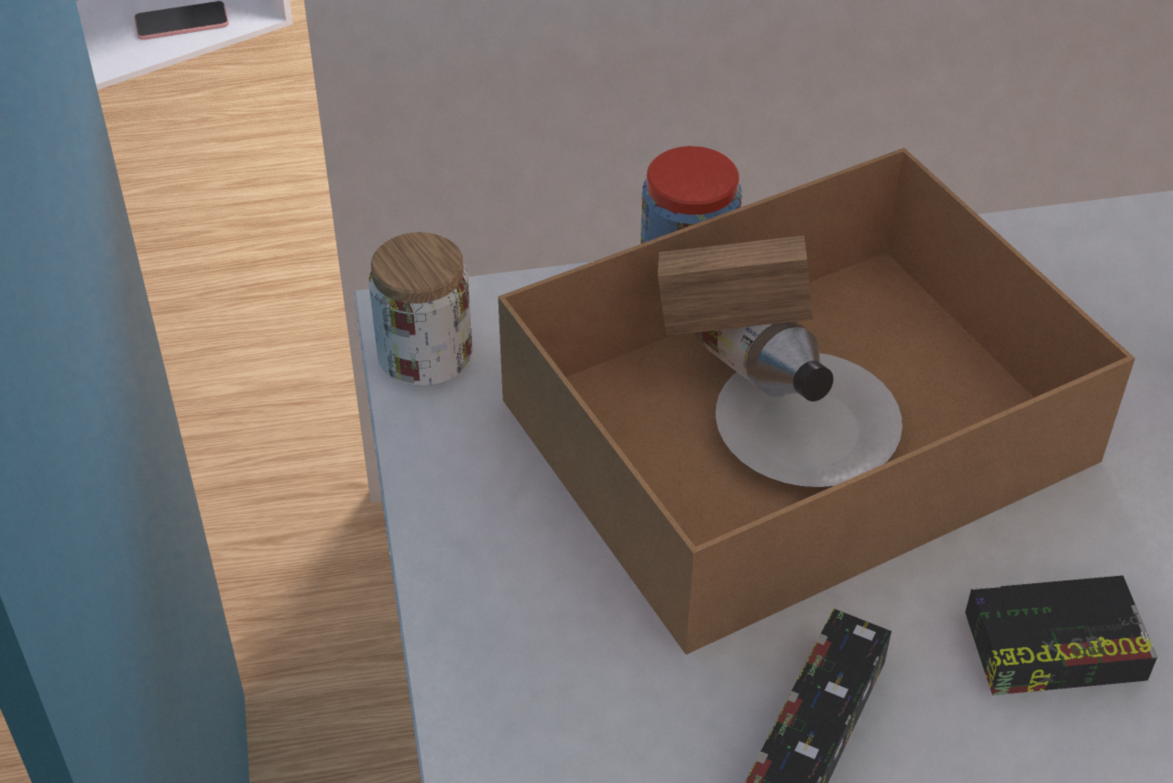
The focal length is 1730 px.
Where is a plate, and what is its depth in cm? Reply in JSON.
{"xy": [812, 429], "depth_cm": 144.1}
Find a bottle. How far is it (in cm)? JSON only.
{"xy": [772, 358], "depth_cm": 138.9}
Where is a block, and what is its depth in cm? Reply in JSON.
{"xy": [735, 285], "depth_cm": 138.9}
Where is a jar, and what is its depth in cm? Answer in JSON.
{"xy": [421, 308], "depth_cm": 141.6}
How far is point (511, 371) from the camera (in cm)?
142.3
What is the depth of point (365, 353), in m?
1.51
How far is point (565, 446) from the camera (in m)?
1.37
